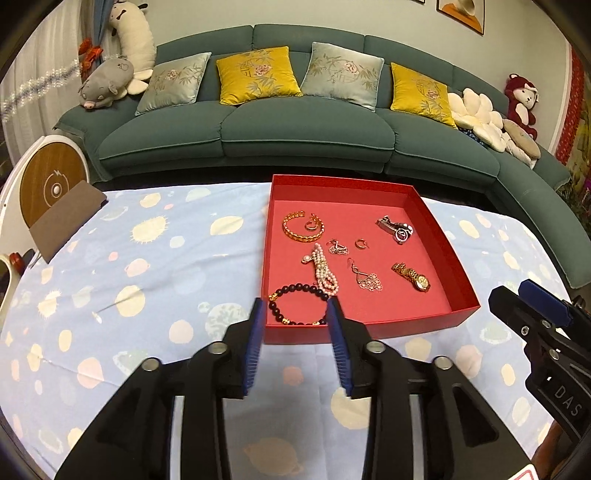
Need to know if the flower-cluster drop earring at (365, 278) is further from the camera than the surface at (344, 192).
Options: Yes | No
No
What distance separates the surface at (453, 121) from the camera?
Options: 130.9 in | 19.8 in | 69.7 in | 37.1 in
37.1 in
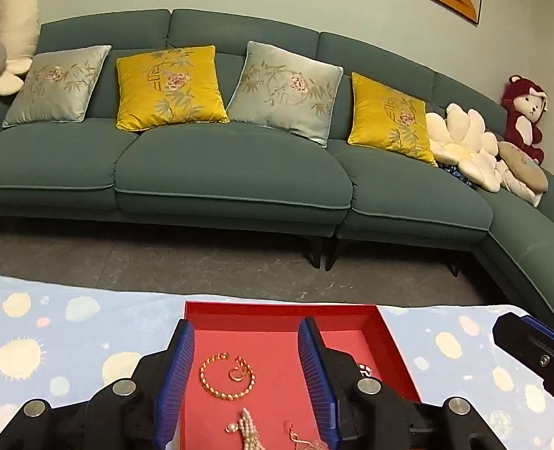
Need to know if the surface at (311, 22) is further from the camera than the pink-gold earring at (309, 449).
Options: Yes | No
Yes
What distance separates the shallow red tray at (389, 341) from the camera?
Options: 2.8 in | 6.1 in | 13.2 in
13.2 in
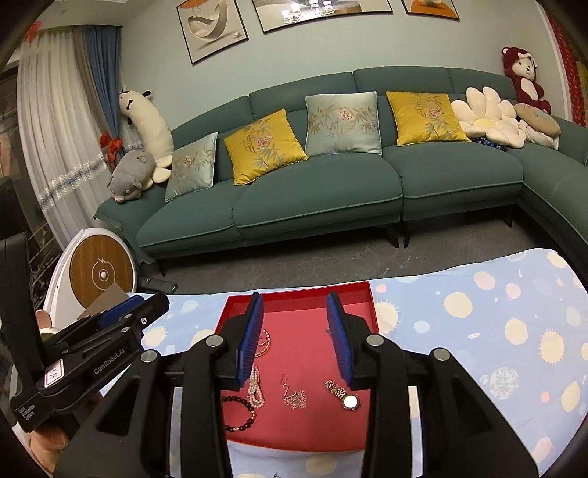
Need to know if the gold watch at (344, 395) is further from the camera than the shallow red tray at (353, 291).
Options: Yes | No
No
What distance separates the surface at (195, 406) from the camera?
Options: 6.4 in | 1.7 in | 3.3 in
1.7 in
